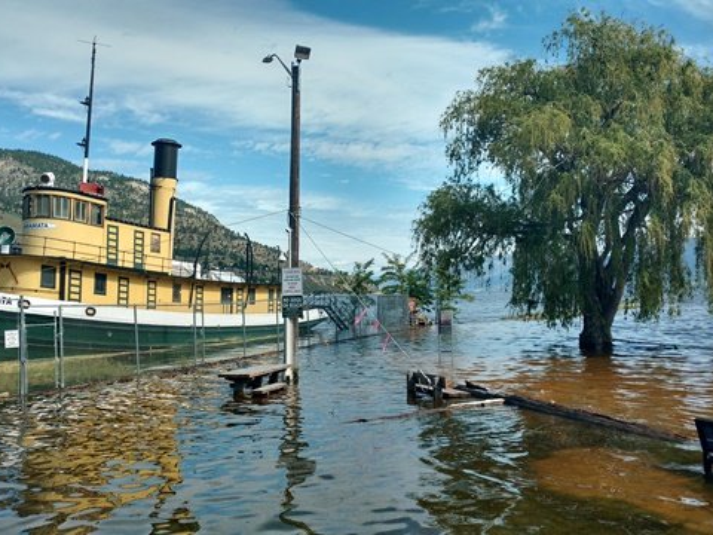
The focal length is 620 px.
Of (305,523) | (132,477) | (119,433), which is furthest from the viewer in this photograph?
(119,433)

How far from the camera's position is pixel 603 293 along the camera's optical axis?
1107 inches

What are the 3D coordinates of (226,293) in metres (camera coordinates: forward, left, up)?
(37.69, 7.96, -1.59)

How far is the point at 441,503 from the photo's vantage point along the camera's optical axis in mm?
7882

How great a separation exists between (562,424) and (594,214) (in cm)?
1472

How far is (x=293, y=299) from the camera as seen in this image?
59.6 ft

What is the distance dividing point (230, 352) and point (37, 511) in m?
23.0

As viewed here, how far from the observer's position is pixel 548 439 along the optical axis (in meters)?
11.4

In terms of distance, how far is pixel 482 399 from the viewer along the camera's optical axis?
51.5ft

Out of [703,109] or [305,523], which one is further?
[703,109]

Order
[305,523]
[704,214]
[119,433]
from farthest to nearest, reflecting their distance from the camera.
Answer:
[704,214]
[119,433]
[305,523]

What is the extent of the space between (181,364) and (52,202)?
9.82m

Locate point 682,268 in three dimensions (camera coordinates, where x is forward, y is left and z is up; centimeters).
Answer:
(2603, -1347, -3)

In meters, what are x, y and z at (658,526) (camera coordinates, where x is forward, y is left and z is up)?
(7.07, -3.40, -2.92)

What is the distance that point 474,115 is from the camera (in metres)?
28.2

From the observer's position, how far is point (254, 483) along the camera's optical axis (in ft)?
28.4

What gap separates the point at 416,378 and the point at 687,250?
52.3ft

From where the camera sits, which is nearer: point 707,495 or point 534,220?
point 707,495

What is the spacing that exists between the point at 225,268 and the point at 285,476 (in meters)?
31.6

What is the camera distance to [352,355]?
2849 cm

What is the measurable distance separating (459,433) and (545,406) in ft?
9.40

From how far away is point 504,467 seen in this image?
9530 mm

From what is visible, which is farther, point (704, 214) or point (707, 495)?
point (704, 214)
